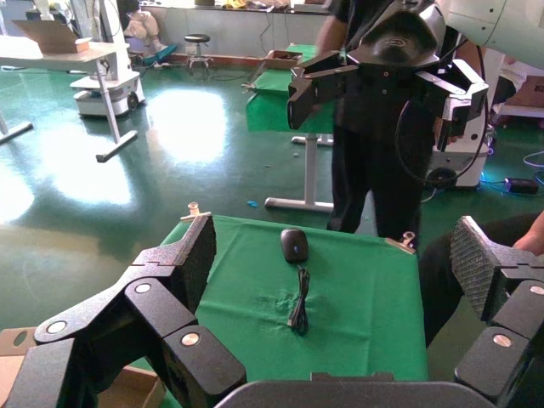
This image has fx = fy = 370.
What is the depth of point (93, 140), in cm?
288.5
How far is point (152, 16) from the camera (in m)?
4.586
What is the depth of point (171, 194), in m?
2.321
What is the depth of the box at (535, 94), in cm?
324.4
